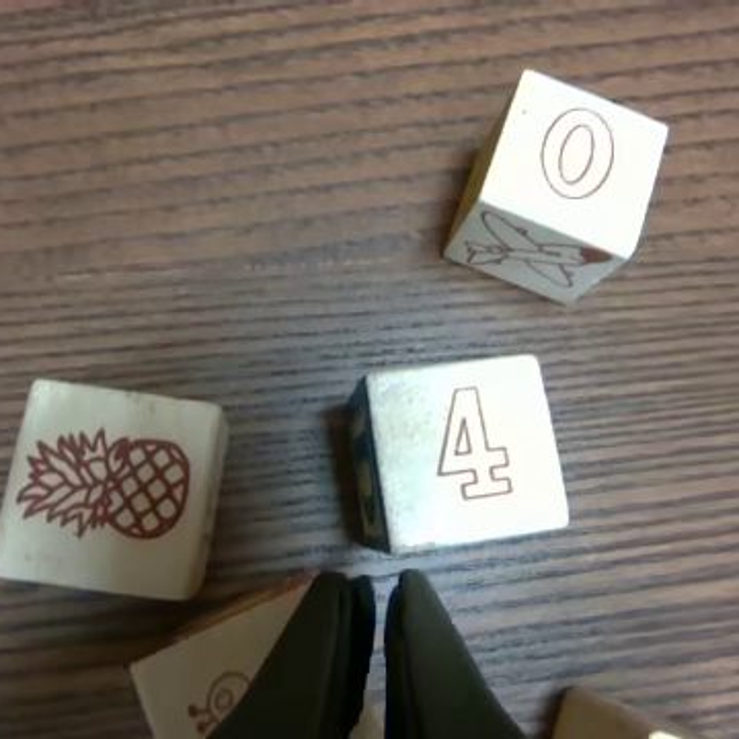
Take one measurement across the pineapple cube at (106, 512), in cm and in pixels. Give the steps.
Physical span ≈ 3.0 cm
Edge pixels: (96, 589), (123, 390)
Apparent span = sqrt((123 - 96)^2 + (589 - 390)^2) = 201 px
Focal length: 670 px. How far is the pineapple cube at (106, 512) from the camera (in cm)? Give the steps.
Distance from the camera = focal length * physical span / apparent span = 670 * 3.0 / 201 = 10.0 cm
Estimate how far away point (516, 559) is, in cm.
13.6
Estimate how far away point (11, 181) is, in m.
0.14
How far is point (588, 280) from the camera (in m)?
0.13
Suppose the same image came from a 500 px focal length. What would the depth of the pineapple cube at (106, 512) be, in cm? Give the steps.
Distance from the camera = focal length * physical span / apparent span = 500 * 3.0 / 201 = 7.5 cm
